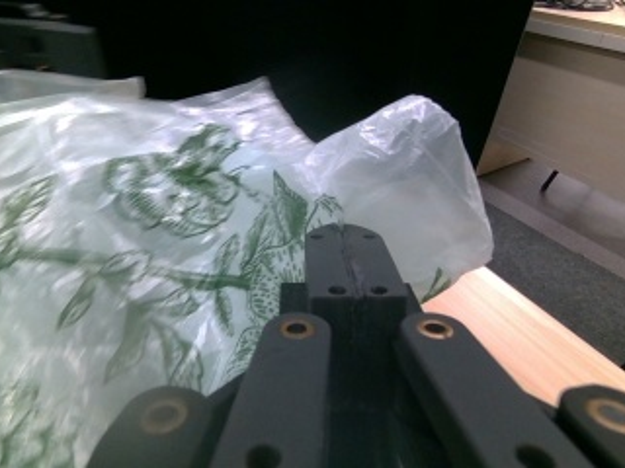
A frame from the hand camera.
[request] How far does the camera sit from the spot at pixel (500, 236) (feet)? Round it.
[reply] 5 feet
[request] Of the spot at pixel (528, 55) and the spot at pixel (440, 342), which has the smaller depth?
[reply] the spot at pixel (440, 342)
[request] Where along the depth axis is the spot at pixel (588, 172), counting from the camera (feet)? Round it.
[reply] 5 feet
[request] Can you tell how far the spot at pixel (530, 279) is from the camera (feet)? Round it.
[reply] 5 feet
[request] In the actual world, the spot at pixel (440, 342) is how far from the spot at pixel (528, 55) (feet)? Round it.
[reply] 6 feet
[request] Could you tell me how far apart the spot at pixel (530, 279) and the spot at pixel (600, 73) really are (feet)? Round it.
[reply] 2 feet
